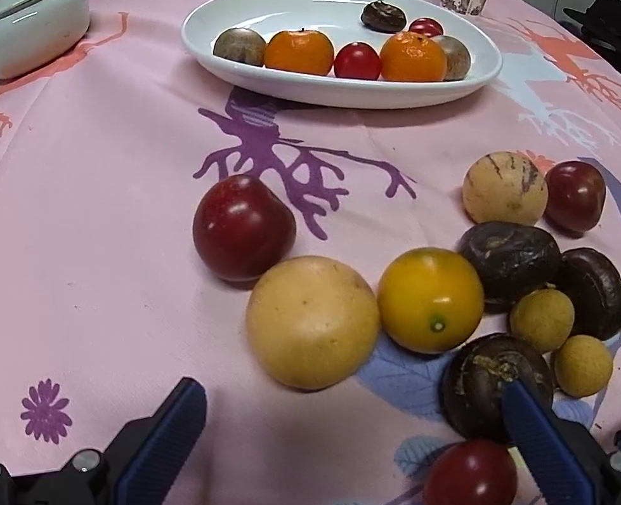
> How far is pixel 522,167 from where the picture was taken? Give it in cm.
15.7
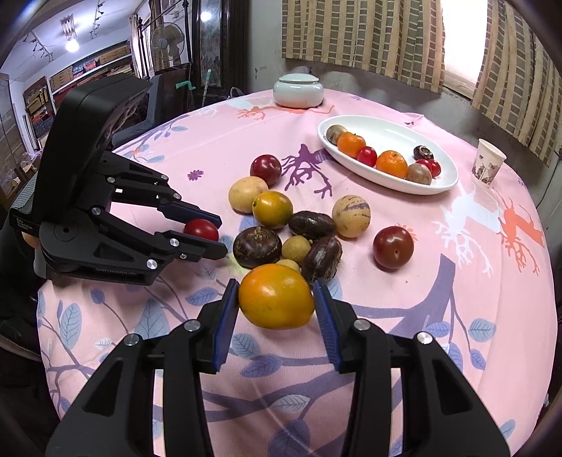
> How far is pixel 321,361 from where the picture was taken? Give it in cm.
13.4
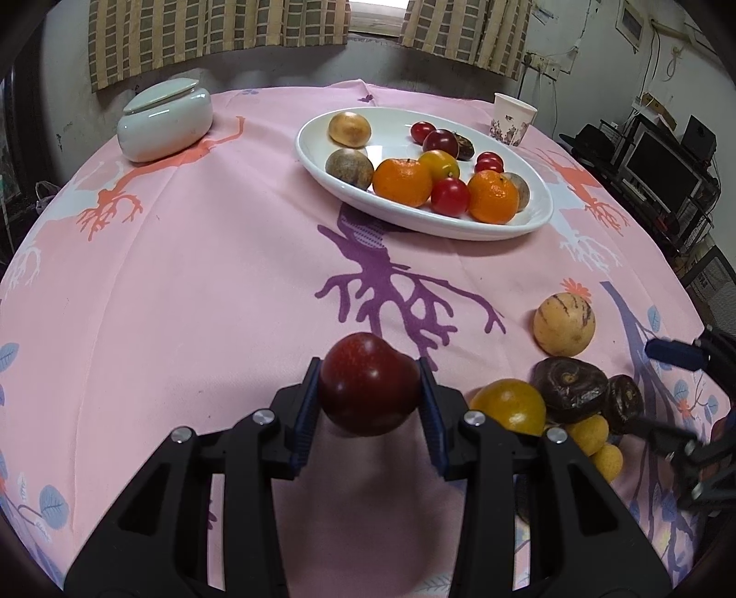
> How far is pixel 438,279 from where the picture was taken? Give it in cm.
17.6
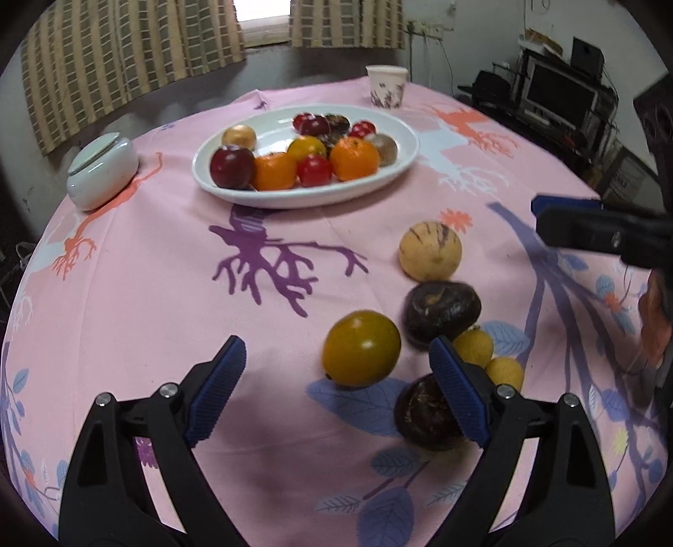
> How far is pixel 344,213 from where the picture was taken? Give it in cm.
21.5
